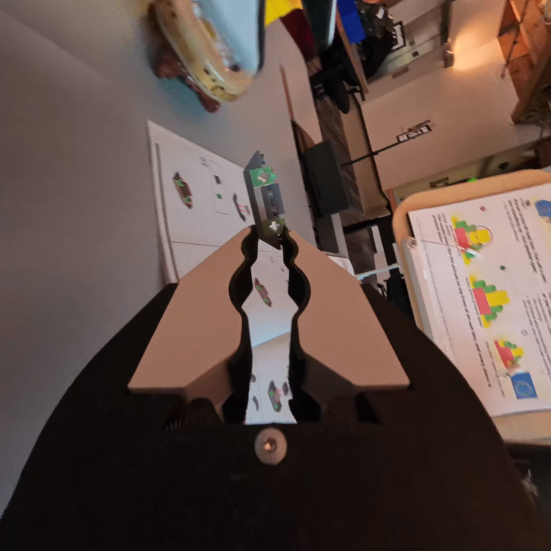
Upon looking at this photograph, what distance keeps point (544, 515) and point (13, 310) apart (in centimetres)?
45.2

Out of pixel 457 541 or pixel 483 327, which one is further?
pixel 483 327

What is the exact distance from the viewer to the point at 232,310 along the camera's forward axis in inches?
3.37

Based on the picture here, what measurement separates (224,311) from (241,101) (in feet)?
1.162

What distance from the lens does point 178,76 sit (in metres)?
0.248

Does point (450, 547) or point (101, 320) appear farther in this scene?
point (101, 320)

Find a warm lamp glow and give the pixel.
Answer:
(463, 48)

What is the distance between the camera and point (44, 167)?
14.5 centimetres

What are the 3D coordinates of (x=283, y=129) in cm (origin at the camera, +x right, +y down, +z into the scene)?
(1.4, -24.8, 44.8)

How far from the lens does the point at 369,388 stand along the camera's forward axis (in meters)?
0.066

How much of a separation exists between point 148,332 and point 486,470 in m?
0.080

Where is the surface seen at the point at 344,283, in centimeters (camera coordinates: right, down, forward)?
(2.4, 0.2, 9.5)

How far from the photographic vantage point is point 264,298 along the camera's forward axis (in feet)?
0.928

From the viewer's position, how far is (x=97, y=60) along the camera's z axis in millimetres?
181

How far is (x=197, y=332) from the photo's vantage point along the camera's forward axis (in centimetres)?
7.9

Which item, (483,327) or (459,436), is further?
(483,327)

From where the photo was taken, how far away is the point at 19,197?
13.4cm

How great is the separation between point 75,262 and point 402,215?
0.404 meters

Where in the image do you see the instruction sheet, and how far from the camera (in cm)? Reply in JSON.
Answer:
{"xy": [517, 298], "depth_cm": 37.2}
